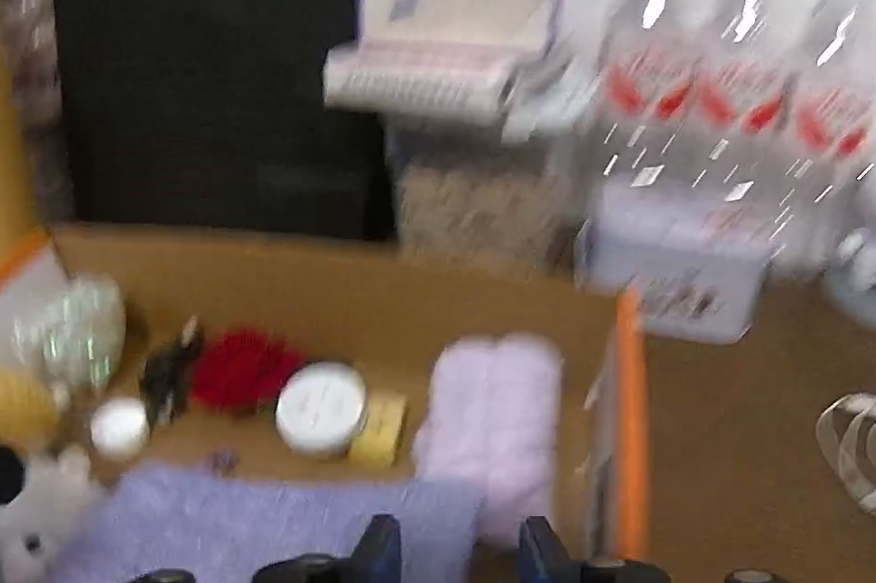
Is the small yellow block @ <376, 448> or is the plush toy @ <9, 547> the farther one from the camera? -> small yellow block
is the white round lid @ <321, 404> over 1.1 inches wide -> yes
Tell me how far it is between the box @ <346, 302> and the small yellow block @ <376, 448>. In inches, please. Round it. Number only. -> 3
